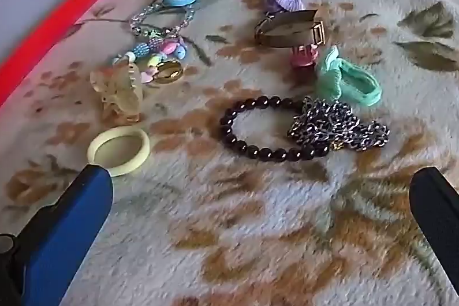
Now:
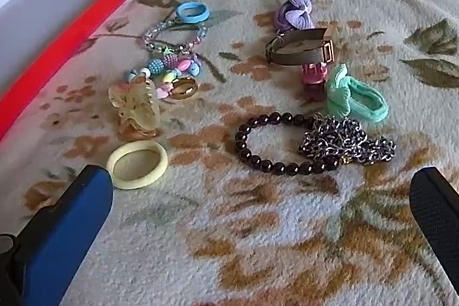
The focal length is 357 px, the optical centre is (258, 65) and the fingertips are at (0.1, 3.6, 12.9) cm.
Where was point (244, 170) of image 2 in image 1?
[229, 156]
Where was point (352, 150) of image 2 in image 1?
[344, 135]
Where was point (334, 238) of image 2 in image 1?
[324, 229]
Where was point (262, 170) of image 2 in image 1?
[248, 156]
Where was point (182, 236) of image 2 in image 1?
[164, 226]
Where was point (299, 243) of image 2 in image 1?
[286, 234]
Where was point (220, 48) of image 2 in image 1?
[208, 31]
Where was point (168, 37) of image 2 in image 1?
[155, 20]
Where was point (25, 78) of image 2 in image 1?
[9, 66]
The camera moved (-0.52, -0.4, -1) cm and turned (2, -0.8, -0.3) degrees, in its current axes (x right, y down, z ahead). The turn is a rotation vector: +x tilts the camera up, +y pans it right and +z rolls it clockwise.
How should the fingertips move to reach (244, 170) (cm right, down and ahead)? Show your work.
Same point in image 1: (229, 156)
Lens distortion: small
Corrected for the turn = (229, 156) rotated by (-2, 0.8, 0.3) degrees = (233, 169)
Parallax in x = 233 - 244 = -11 px
Pixels from centre = 233 - 258 = -25 px
Depth = (focal length * move right - pixels from centre * move ahead) / parallax = (357 * (-0.52) - (-25) * (-1)) / (-11) = (-185.64 - 25) / (-11) = -210.64 / (-11) = 19.1 cm
Right of the camera ≈ -0.8 cm
Down from the camera ≈ 5.8 cm
Offset = (right, down, depth) - fingertips = (-0.8, 5.8, 19.1) - (0.1, 3.6, 12.9) = (-0.9, 2.2, 6.2) cm
Between the fingers? no
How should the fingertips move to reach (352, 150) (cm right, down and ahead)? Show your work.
Same point in image 1: (344, 135)
Lens distortion: small
Corrected for the turn = (344, 135) rotated by (-2, 0.8, 0.3) degrees = (350, 149)
Parallax in x = 350 - 352 = -2 px, too small to triangulate
Estimated depth ≈ 20.4 cm
Right of the camera ≈ 5.7 cm
Down from the camera ≈ 5.1 cm
Offset = (right, down, depth) - fingertips = (5.7, 5.1, 20.4) - (0.1, 3.6, 12.9) = (5.6, 1.5, 7.5) cm
Between the fingers? no
